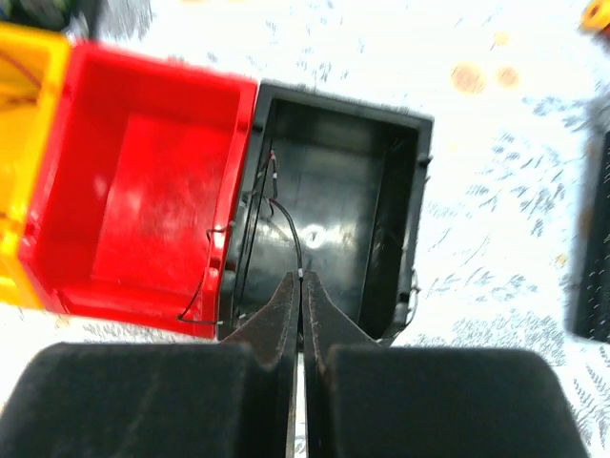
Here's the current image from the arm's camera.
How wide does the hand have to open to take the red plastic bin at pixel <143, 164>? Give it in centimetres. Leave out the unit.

11.9

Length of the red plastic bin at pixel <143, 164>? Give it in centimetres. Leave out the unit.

17.7

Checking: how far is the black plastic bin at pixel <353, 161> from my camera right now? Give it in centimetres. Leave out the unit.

32.2

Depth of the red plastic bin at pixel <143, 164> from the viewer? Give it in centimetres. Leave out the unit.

30.8

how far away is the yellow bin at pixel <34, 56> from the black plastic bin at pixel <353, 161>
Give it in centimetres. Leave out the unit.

23.8

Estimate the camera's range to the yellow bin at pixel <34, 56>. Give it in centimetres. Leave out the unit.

24.1

